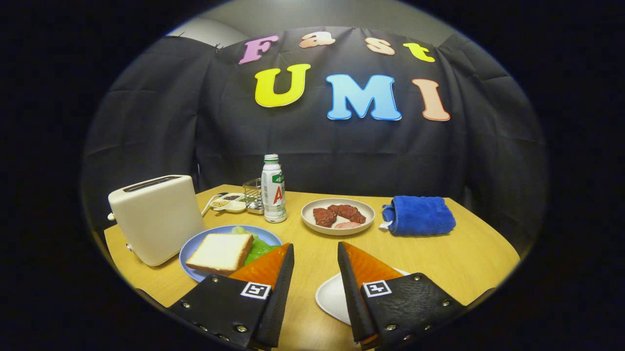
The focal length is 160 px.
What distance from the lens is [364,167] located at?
2.270 ft

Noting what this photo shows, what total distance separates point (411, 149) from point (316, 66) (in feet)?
2.26

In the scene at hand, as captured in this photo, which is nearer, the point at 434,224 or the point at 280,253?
the point at 280,253

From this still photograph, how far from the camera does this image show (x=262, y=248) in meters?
0.24

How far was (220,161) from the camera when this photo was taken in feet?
2.55

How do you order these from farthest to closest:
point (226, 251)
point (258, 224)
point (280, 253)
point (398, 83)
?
point (398, 83) → point (258, 224) → point (226, 251) → point (280, 253)

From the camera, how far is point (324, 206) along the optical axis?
20.36 inches

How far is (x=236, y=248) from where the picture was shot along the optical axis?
0.20 meters

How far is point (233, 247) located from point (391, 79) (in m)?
0.93

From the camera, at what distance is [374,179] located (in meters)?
0.69

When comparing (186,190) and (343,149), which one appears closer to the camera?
(186,190)

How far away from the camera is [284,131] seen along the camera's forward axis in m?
0.71

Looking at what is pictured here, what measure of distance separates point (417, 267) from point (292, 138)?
71.8 centimetres

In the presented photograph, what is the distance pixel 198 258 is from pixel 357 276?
0.764ft

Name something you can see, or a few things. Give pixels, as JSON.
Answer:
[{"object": "blue plate", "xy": [193, 248]}]

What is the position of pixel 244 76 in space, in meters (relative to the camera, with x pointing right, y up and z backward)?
(-0.431, 0.693, -0.667)

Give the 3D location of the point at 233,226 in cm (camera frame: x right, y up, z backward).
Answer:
(-18.9, -12.7, -30.5)

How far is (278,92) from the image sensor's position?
2.227 ft
